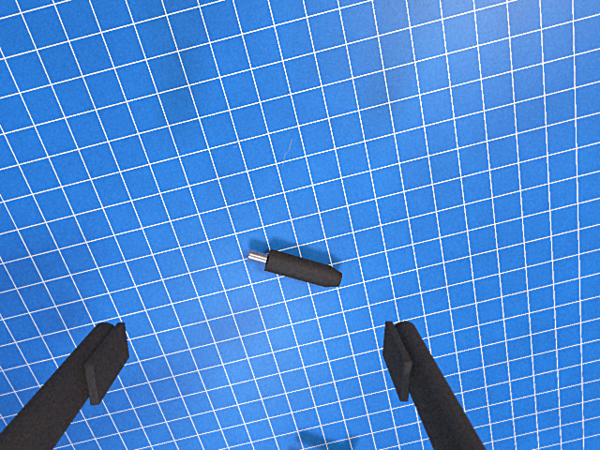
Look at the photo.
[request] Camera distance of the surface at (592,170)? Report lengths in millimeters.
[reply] 210
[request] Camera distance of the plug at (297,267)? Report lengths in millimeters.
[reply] 206
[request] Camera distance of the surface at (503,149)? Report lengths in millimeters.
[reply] 205
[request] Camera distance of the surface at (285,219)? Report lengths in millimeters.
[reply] 210
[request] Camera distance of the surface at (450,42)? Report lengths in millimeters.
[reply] 188
